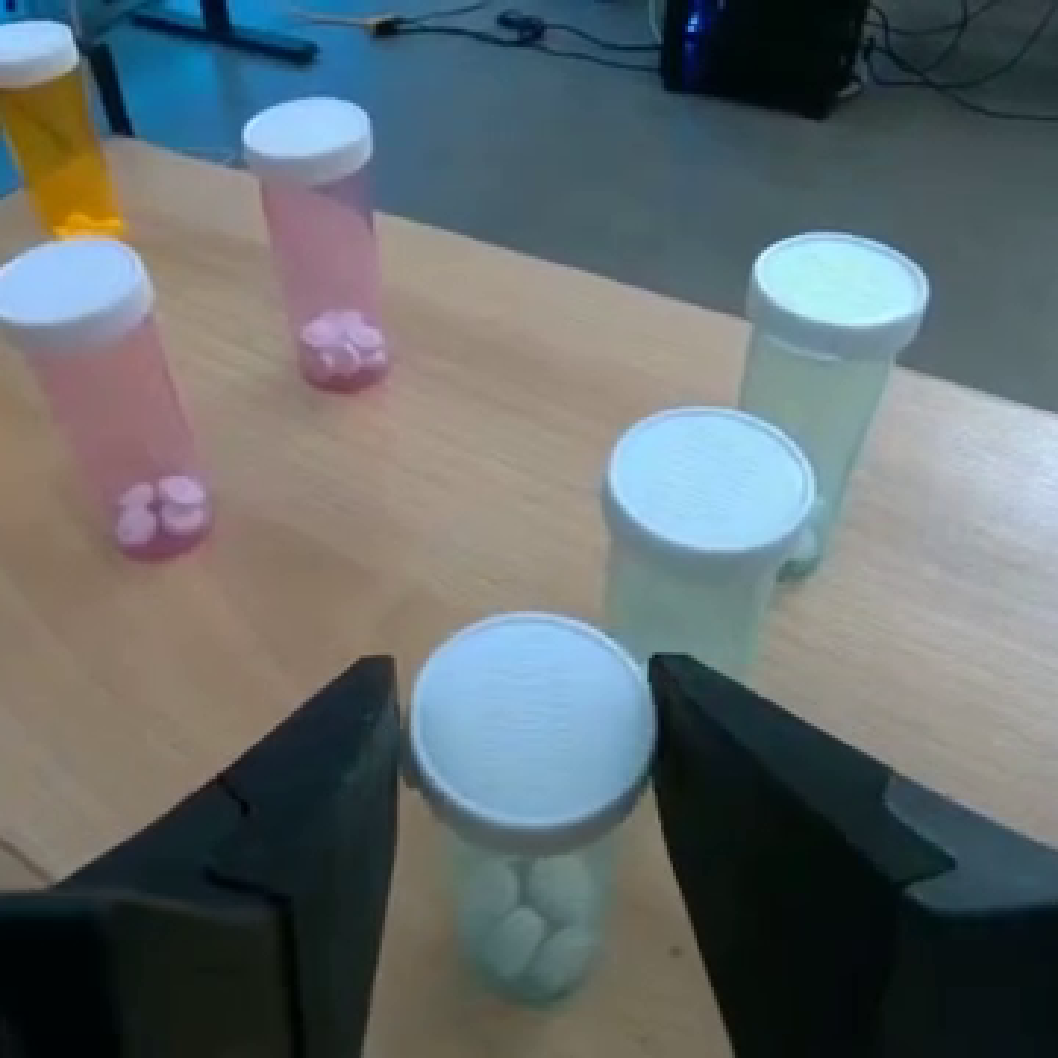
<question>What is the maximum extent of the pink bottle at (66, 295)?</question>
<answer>Somewhere around 6.4 centimetres.</answer>
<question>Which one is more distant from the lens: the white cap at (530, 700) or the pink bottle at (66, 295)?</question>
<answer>The pink bottle sits farther back.</answer>
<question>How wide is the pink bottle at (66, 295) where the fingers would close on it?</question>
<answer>Close to 2.3 centimetres.</answer>
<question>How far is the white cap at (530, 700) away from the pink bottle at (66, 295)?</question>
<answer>10.7 centimetres or so.</answer>
